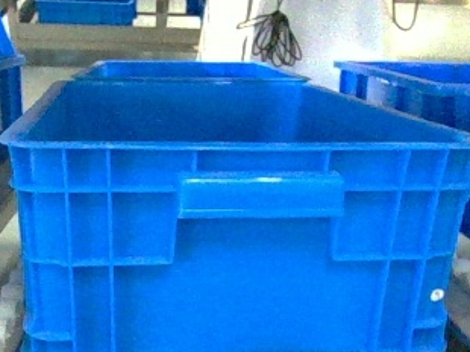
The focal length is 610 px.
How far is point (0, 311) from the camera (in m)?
0.542
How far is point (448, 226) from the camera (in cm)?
41.6
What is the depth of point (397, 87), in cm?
91.9
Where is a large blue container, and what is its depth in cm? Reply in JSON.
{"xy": [209, 220], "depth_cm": 39.2}
